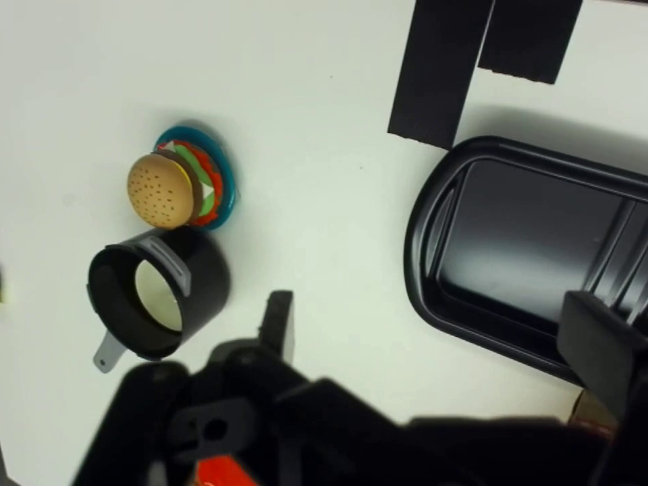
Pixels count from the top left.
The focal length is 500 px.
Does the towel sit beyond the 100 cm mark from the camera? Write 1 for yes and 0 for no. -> I don't see any towel in this image.
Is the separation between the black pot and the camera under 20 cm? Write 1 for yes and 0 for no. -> 0
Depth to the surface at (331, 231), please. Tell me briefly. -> Somewhere near 43.1 cm.
